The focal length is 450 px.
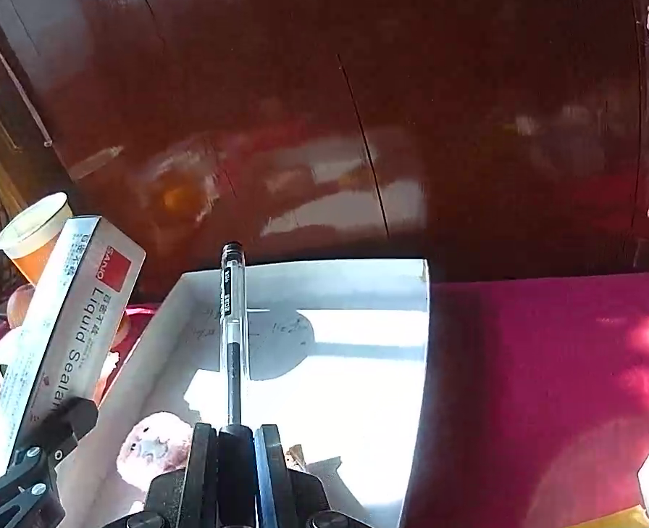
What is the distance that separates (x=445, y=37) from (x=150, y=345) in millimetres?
366

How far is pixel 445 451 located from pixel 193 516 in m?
0.243

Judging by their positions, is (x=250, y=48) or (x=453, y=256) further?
(x=453, y=256)

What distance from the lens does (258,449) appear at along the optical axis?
0.106 meters

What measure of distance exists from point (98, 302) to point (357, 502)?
0.662ft

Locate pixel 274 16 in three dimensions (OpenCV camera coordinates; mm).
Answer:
(-27, -182, 290)

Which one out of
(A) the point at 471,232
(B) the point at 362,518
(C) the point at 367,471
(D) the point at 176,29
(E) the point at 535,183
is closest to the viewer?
(B) the point at 362,518

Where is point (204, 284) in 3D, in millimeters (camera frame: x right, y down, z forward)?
(-123, 20, 449)

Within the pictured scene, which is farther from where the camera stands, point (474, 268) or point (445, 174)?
point (474, 268)

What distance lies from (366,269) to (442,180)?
105 millimetres

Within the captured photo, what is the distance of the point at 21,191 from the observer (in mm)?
426

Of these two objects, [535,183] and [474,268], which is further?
[474,268]

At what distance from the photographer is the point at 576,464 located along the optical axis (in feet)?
0.788

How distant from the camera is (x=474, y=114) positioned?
1.024ft

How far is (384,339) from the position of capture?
0.371 m

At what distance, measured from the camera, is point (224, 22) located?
0.297m

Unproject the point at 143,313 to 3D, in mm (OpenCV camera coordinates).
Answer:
(-208, 55, 484)

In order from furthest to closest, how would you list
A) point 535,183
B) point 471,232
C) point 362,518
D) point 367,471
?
point 471,232
point 535,183
point 367,471
point 362,518

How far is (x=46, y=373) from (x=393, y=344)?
26.5 cm

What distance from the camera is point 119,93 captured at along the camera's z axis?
0.342m

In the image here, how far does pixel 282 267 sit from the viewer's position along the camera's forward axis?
42.3 cm

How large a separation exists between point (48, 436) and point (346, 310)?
0.283 m

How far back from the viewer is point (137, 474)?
26.4cm
